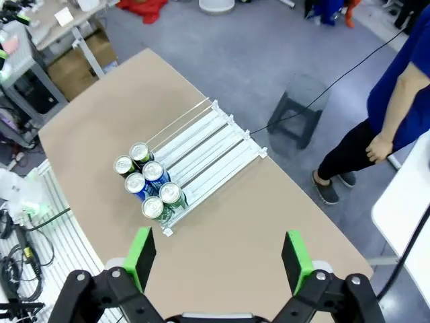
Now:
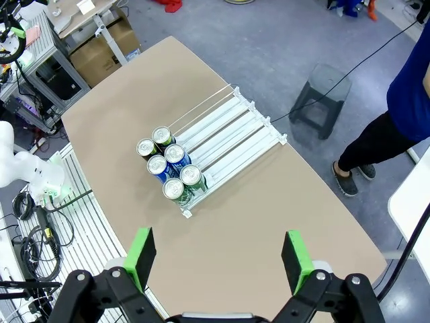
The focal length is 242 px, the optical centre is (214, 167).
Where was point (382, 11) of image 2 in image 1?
[359, 19]
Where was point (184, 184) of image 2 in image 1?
[164, 203]
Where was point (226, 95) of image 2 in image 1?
[205, 108]
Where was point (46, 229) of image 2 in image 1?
[26, 249]
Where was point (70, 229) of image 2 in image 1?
[50, 248]
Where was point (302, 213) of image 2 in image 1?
[285, 226]
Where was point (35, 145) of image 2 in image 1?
[13, 160]
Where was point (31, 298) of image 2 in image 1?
[15, 318]
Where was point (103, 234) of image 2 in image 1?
[84, 253]
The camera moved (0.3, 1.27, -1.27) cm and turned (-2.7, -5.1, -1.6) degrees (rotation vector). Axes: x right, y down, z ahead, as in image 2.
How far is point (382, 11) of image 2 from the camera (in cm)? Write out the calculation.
Match in image 1: (359, 19)
Lens distortion: too large to triangulate
Estimated depth ≈ 205.9 cm
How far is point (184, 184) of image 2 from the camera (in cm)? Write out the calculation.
Match in image 1: (164, 203)
Lens distortion: small
With the camera's turn undone = (164, 203) rotated by (2.7, 5.1, 1.6) degrees = (186, 190)
Shift in y = 190 - 184 = 6 px, too small to triangulate
Estimated depth ≈ 58.3 cm
